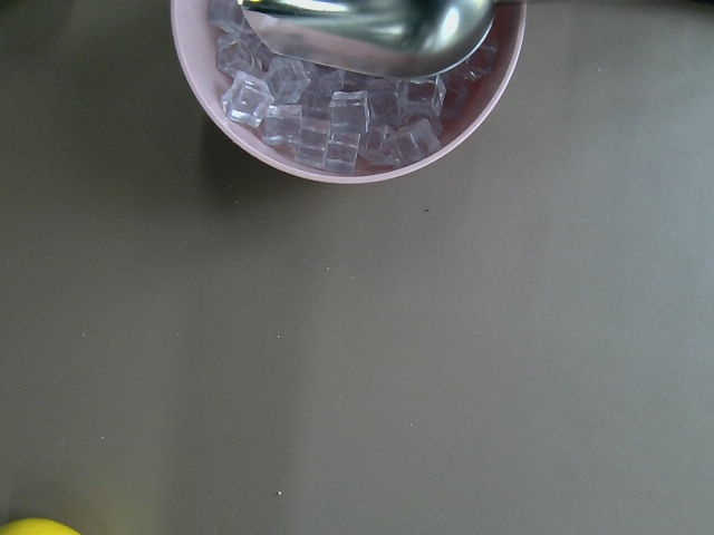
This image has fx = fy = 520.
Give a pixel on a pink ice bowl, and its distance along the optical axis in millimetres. x=347, y=100, 327 millimeters
